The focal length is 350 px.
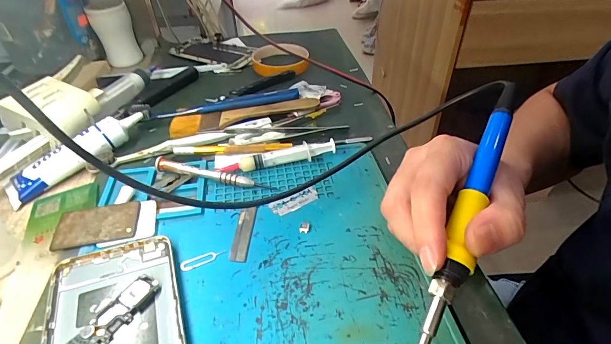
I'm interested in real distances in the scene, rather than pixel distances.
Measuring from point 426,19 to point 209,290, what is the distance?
0.840m

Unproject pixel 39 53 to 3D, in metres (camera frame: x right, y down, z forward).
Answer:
(-0.349, -0.154, 0.452)

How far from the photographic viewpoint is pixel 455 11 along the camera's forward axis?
74.5 centimetres

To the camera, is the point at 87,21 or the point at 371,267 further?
the point at 87,21

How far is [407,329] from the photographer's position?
0.210m

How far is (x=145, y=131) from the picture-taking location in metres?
0.385

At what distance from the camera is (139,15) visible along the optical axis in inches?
21.91

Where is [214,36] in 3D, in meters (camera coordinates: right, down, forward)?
(-0.151, -0.225, 0.576)

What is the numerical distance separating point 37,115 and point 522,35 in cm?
86.6

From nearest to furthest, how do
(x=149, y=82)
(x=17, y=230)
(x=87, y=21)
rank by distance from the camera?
(x=17, y=230), (x=149, y=82), (x=87, y=21)

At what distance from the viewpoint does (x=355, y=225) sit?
271mm

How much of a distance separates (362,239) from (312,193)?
2.45 inches

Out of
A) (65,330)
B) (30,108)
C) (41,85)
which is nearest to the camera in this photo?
(30,108)

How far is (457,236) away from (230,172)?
20.3 cm

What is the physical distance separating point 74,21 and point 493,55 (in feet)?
2.570

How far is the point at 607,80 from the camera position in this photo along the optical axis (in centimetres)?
28.6

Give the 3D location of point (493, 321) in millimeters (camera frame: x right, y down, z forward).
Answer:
(115, 91, 212)

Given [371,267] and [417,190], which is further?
[371,267]

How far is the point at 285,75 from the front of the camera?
1.529ft

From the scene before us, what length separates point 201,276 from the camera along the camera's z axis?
243 mm

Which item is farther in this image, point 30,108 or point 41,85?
point 41,85

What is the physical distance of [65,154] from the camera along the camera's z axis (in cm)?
32.7

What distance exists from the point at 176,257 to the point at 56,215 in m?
0.119
